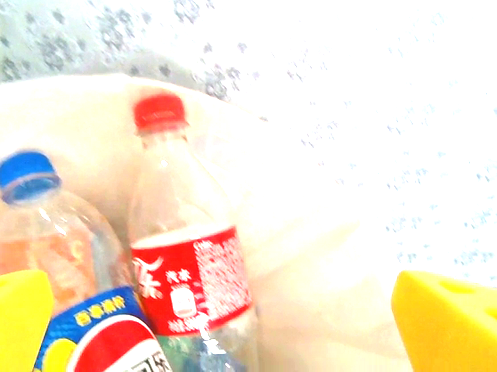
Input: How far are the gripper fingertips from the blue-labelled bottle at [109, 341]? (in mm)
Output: 85 mm
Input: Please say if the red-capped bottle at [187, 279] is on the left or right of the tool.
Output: left
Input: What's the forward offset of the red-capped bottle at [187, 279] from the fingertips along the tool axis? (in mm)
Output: 62 mm
